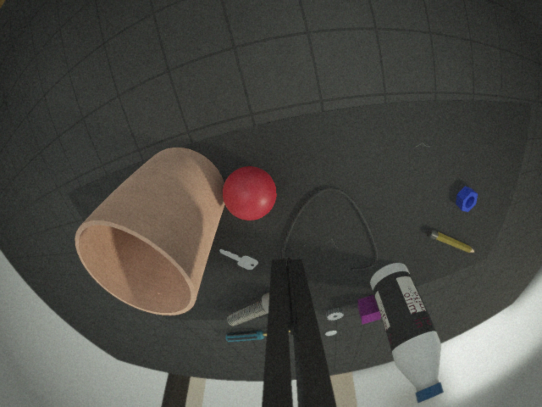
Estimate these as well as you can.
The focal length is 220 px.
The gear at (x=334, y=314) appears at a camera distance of 30.4 cm.
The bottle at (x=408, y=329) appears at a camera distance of 17.9 cm.
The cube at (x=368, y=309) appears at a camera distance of 27.6 cm.
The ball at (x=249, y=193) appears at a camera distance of 15.5 cm.
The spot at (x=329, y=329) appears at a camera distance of 35.4 cm.
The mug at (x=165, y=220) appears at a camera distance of 10.8 cm.
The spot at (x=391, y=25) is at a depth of 11.6 cm.
